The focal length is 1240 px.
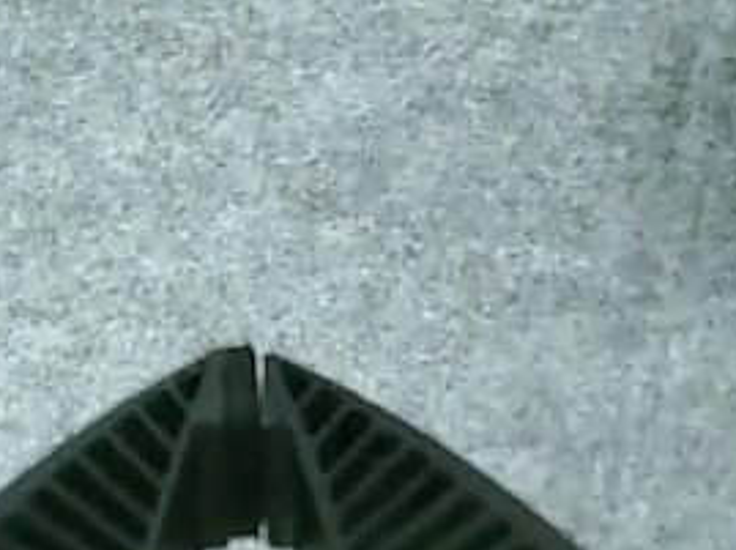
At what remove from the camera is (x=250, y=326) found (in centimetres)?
22.3

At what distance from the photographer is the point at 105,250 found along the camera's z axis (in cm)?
22.7

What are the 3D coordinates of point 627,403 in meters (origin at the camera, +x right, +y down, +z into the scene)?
(0.043, 0.021, 0.213)

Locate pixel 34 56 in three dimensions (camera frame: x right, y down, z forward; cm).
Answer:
(-6.1, -4.0, 22.4)

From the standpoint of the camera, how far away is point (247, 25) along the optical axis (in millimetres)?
214

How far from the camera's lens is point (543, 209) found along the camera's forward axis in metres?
0.210

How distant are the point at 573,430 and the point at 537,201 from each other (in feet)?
0.129

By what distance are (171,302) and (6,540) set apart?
12.7 cm

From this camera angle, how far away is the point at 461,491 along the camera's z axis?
4.30 inches

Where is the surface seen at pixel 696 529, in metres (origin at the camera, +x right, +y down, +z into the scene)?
(0.054, 0.042, 0.216)

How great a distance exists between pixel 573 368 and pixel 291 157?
60 millimetres

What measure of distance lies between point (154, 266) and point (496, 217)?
0.206 feet

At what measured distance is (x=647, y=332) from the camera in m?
0.211

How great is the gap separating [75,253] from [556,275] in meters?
0.087

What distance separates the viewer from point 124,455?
11.5 cm

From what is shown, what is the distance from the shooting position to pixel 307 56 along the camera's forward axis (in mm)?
213

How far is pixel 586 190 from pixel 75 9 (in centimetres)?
9.6

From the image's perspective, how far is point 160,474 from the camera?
4.53 inches
